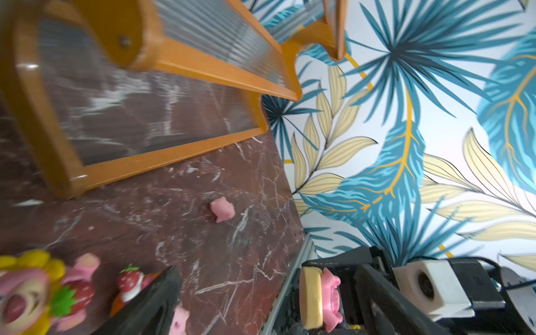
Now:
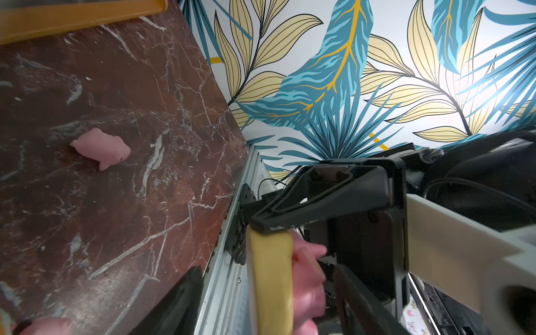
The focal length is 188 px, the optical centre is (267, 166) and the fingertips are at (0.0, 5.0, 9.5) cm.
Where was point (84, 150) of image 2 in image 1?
[214, 208]
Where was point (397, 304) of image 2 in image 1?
out of view
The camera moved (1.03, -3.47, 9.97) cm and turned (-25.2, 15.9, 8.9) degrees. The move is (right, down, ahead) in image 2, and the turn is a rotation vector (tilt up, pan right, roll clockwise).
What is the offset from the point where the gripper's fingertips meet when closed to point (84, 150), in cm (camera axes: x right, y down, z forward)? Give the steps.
In image 1: (214, 208)
Lens distortion: small
With the camera's turn undone = (214, 208) rotated by (25.2, -15.9, -8.9) degrees = (153, 137)
Shift in x = 153 − 84 = 69 px
Pixels from centre = 153 − 267 = -114 px
Depth = (focal length × move right − pixels from centre × move ahead) ÷ shift = (188 × 1.03 − (-114) × 9.97) ÷ 69 = (193.64 − (-1136.58)) ÷ 69 = 1330.22 ÷ 69 = 19.3 cm
Right of the camera = (x − centre x) × depth ÷ focal length = (84 − 267) × 19.3 ÷ 188 = -18.8 cm
Down from the camera = (y − centre y) × depth ÷ focal length = (150 − 166) × 19.3 ÷ 188 = -1.6 cm
From the fingertips = (right, down, depth) − fingertips = (-18.8, -1.6, 19.3) − (0.0, 5.0, 9.5) = (-18.8, -6.6, 9.8) cm
Would the fingertips close on that exact spot? no
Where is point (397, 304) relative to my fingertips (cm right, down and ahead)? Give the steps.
In image 1: out of view, so can't triangulate
Estimated depth ≈ 12.0 cm
Right of the camera ≈ 8.3 cm
Down from the camera ≈ 8.3 cm
From the fingertips = (right, down, depth) − fingertips = (8.3, 8.3, 12.0) − (0.0, 5.0, 9.5) = (8.3, 3.3, 2.5) cm
Would the fingertips close on that exact spot? no
